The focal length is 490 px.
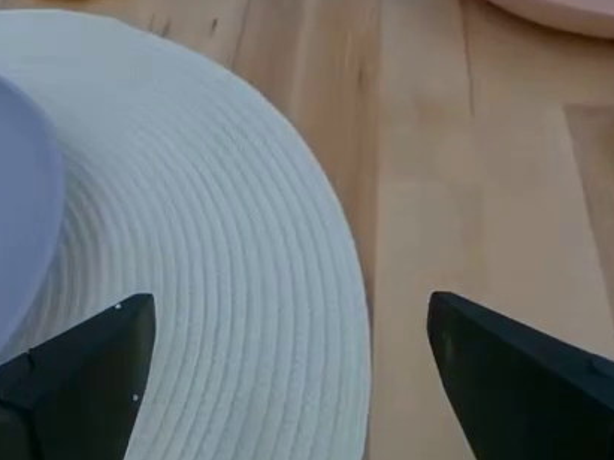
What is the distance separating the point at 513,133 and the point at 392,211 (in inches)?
2.91

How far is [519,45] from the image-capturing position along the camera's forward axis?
0.267 meters

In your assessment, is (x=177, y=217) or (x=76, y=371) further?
(x=177, y=217)

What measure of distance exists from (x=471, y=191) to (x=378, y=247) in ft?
0.164

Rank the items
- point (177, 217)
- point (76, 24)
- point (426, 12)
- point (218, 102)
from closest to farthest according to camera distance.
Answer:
1. point (177, 217)
2. point (218, 102)
3. point (76, 24)
4. point (426, 12)

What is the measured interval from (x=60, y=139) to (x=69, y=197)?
0.117 ft

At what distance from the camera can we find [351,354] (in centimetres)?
17.0

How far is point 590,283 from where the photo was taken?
194 millimetres

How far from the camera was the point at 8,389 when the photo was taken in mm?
59

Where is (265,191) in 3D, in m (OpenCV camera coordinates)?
(-0.018, -0.016, 0.204)

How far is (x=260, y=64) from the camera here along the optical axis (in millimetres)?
251

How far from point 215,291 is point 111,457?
0.100 metres

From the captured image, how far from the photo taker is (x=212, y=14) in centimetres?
27.2

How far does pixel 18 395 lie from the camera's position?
0.058 metres

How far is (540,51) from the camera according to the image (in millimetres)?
265

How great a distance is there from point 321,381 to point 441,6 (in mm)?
224

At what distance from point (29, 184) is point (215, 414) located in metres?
0.121

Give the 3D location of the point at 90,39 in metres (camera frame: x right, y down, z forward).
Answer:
(-0.118, -0.104, 0.252)

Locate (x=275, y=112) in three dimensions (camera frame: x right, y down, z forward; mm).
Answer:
(-15, -55, 229)

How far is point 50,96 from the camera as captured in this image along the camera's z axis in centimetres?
22.8

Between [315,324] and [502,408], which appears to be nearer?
[502,408]

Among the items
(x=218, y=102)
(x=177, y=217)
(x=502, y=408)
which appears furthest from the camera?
(x=218, y=102)

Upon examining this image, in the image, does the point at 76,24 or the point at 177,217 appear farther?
the point at 76,24
